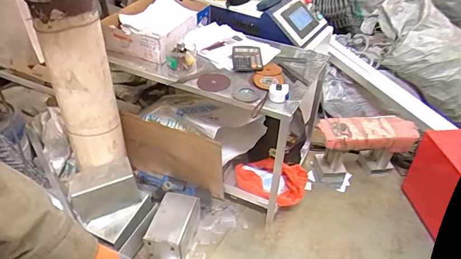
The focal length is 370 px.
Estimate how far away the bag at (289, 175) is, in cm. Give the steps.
Edge pixels: (234, 170), (305, 186)
Real size ≈ 31.3 cm
Size in the image = √((305 - 234)² + (186 - 170)²) = 73 px
Depth = focal length · real size / size in the image = 370 · 31.3 / 73 = 158.6 cm
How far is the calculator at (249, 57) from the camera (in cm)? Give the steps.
Edge pixels: (231, 58), (262, 58)
Real size ≈ 11.8 cm
Size in the image = 262 - 231 = 31 px
Depth = focal length · real size / size in the image = 370 · 11.8 / 31 = 140.8 cm
